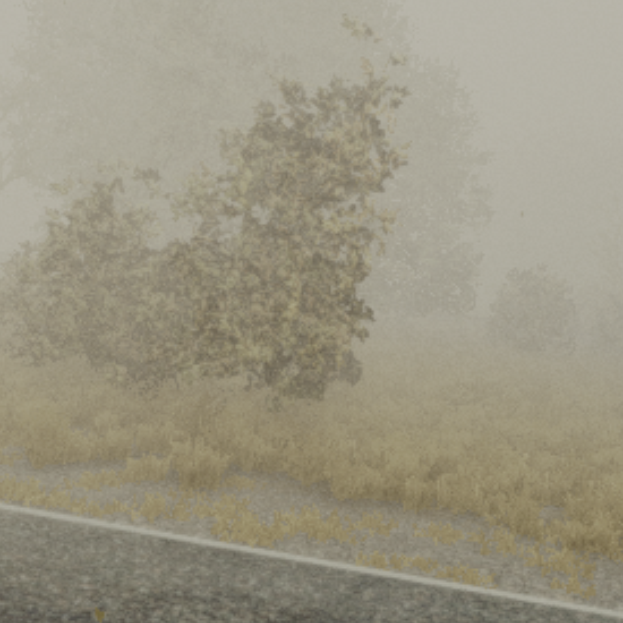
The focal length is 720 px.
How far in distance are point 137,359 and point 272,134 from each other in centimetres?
497

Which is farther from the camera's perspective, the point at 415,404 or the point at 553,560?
the point at 415,404

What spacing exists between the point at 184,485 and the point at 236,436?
3.53 ft

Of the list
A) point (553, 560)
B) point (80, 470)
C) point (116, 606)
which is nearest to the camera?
point (116, 606)

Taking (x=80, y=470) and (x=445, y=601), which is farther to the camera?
(x=80, y=470)

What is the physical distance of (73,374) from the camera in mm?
13327

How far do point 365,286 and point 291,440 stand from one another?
59.2 ft

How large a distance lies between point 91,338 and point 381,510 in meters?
6.58

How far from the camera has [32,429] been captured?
900 cm

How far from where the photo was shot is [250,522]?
7664 millimetres

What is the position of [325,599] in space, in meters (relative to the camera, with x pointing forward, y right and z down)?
(5.91, 0.17, 2.19)

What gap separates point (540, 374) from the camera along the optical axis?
66.6ft

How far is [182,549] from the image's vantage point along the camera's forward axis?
6.77m

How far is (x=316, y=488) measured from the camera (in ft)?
30.7

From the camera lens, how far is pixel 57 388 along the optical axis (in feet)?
41.5

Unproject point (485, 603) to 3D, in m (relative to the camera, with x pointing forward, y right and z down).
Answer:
(6.04, 1.48, 2.39)

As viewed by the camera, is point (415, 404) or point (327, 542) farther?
point (415, 404)

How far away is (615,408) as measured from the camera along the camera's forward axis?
1699cm

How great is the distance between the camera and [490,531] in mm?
8269

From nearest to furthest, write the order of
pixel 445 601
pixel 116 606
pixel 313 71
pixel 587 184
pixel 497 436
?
pixel 116 606
pixel 445 601
pixel 497 436
pixel 313 71
pixel 587 184

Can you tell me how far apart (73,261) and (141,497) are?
5.44 metres

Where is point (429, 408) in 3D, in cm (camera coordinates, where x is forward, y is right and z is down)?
(1383, 233, 182)

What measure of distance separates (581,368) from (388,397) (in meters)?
10.6
